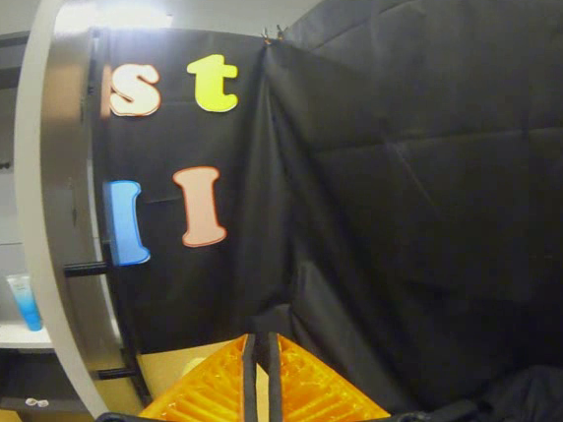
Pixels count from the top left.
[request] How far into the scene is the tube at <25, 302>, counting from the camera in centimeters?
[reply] 52.3
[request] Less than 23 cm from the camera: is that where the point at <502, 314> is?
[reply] No
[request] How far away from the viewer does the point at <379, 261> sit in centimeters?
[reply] 85.5
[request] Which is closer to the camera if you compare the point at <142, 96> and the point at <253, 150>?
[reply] point at <142, 96>
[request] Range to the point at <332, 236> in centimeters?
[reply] 102.1
